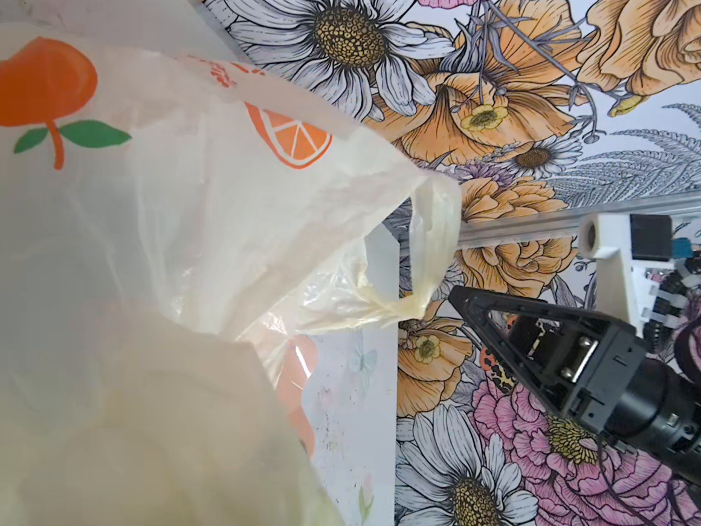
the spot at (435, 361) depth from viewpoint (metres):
0.95
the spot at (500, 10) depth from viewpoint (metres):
0.51
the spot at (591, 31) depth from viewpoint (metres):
0.54
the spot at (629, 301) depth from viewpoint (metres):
0.32
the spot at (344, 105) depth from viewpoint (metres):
0.65
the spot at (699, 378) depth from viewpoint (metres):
0.34
